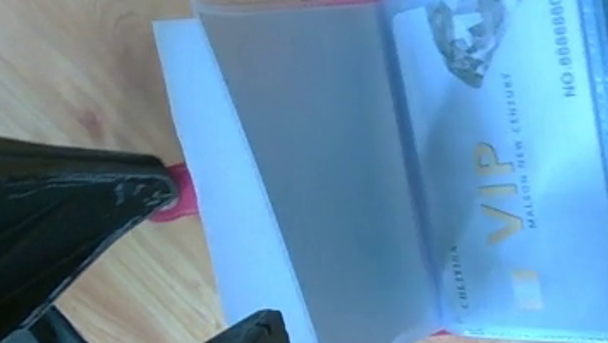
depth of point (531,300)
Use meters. approximately 0.181 m
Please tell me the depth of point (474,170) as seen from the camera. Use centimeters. approximately 18.7 cm
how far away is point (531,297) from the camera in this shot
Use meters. approximately 0.181 m
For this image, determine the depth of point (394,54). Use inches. approximately 7.8 in
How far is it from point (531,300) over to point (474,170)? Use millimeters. approximately 37 mm
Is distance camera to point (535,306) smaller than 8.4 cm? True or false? false
